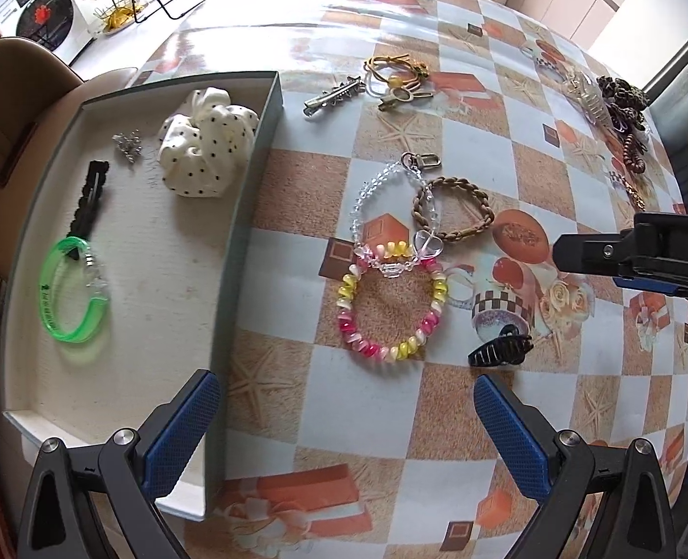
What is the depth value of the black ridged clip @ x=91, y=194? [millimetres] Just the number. 173
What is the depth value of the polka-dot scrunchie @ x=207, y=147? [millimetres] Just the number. 153
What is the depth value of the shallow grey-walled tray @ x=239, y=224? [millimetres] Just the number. 160
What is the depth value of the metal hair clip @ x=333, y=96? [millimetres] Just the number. 209
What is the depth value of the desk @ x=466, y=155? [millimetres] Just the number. 210
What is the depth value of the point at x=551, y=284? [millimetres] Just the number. 190
